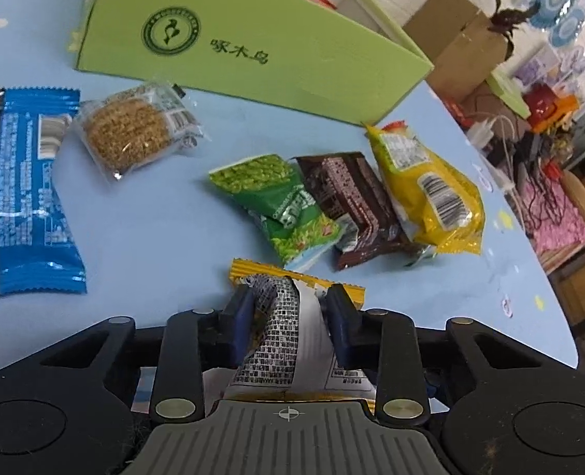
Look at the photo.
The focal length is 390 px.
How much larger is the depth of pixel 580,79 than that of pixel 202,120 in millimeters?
1184 mm

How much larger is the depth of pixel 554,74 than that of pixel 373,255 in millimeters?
1062 mm

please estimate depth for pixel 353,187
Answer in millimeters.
242 mm

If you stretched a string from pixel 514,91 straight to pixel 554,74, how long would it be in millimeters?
457 mm

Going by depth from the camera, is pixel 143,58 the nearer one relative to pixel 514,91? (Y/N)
Y

